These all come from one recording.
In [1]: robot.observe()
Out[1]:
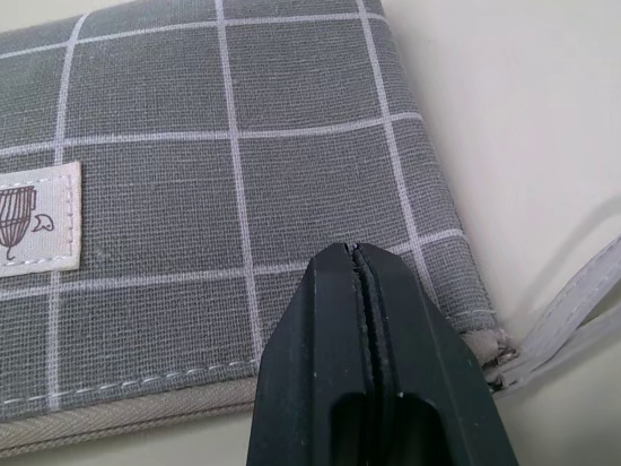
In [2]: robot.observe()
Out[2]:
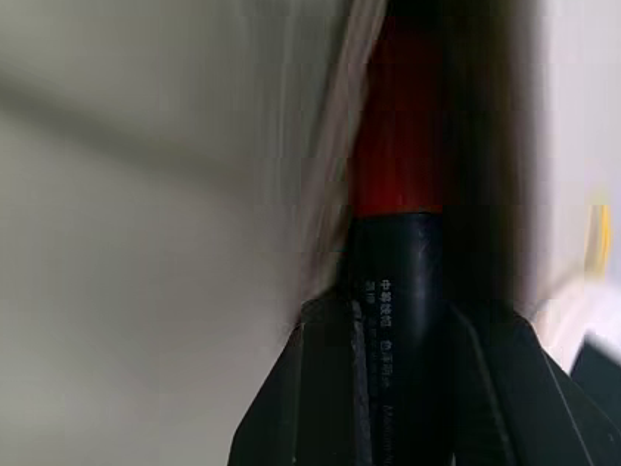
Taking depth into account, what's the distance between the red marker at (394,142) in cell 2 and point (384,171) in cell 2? Around 0.005 meters, point to point.
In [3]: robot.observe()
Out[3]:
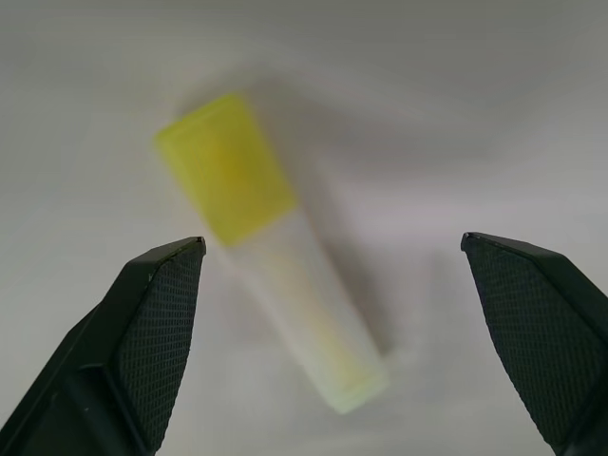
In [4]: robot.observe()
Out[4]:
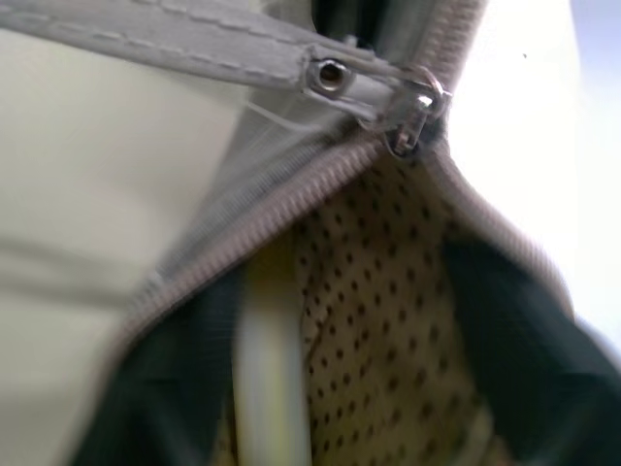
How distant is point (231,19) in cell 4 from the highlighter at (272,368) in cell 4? roughly 0.081 meters
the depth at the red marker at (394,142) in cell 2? The camera is 0.087 meters from the red marker at (394,142) in cell 2.
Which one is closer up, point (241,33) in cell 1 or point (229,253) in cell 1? Point (229,253) in cell 1 is closer to the camera.
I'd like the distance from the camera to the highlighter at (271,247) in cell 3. Roughly 0.120 meters from the viewpoint.
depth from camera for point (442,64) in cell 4 Somewhere near 0.064 meters.
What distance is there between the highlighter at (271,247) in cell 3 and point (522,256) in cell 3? About 0.070 meters apart.
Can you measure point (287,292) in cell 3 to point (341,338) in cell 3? Around 0.029 meters.
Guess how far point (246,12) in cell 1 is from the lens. It's 0.126 meters away.
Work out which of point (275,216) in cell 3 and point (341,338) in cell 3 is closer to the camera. Looks like point (275,216) in cell 3.
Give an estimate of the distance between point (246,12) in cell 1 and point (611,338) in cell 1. Looks like 0.121 meters.
